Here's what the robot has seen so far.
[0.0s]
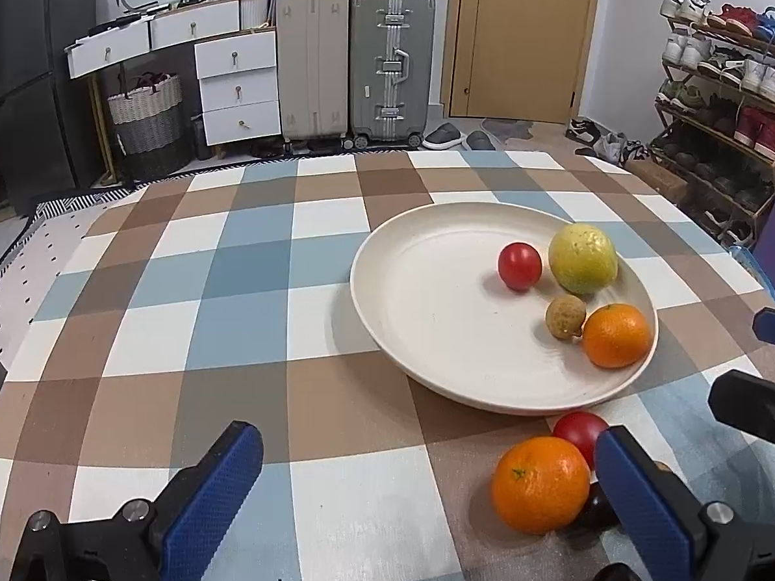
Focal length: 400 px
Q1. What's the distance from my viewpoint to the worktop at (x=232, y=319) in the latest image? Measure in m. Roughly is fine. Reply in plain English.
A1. Looks like 0.25 m.

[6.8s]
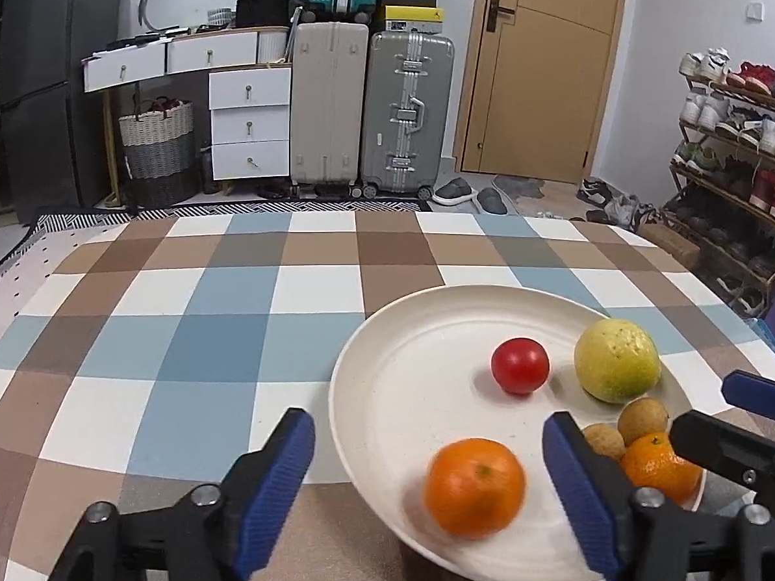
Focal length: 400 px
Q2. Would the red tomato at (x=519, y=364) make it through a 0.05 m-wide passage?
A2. yes

